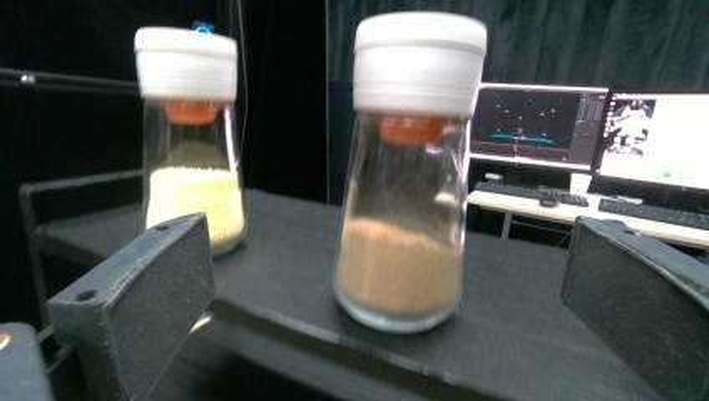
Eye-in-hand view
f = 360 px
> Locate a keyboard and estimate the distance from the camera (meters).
column 652, row 214, 1.44 m
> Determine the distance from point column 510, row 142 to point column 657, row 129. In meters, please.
About 0.62 m
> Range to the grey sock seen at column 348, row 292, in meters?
I don't see any grey sock in this image.
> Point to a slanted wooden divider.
I can't spot any slanted wooden divider.
